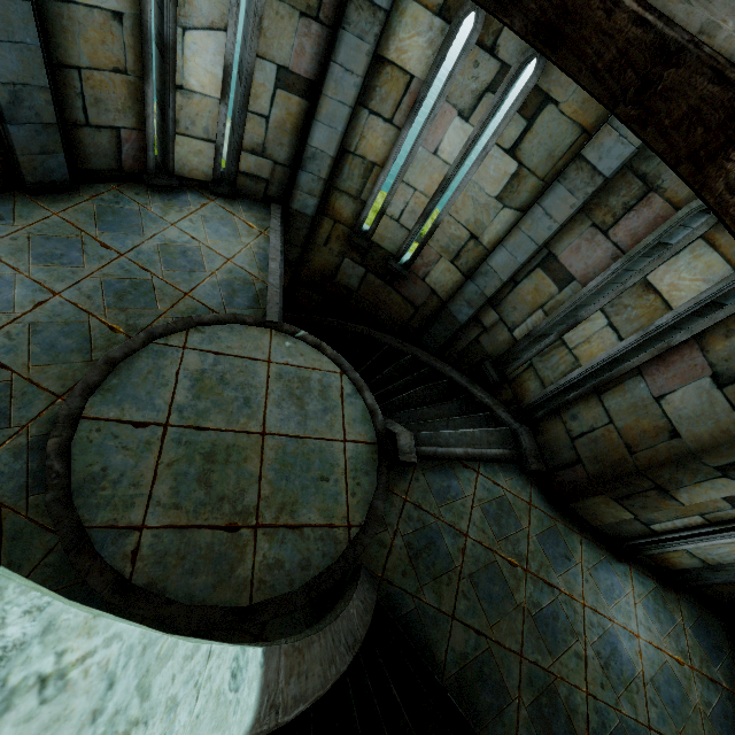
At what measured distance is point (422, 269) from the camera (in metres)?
6.85

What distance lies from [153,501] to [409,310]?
5.52 m

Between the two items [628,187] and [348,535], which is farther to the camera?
[628,187]

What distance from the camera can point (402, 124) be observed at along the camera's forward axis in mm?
5406

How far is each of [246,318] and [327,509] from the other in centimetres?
271

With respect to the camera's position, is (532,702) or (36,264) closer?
(532,702)

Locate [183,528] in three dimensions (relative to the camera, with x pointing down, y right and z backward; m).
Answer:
(1.53, -1.74, -3.48)

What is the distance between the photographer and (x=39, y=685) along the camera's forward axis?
65 cm

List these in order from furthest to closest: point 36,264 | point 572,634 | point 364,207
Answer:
point 364,207 → point 572,634 → point 36,264

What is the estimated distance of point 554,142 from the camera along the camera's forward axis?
481 cm

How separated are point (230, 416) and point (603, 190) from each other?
5379 mm

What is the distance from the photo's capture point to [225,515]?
3684 mm

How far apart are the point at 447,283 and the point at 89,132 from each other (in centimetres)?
559

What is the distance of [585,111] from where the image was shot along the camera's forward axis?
14.7 ft

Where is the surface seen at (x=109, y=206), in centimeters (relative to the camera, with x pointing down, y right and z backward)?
(-224, -358, -510)

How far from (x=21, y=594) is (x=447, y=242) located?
6.53 metres

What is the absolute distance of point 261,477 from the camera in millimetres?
4020

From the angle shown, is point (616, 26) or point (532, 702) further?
point (532, 702)

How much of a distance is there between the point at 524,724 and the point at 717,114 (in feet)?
17.5

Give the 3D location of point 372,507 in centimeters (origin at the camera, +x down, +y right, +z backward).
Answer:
(165, 6, -434)

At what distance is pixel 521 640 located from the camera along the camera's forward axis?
4262 mm

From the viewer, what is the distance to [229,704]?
1162mm

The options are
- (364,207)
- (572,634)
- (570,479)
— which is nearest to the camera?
(572,634)
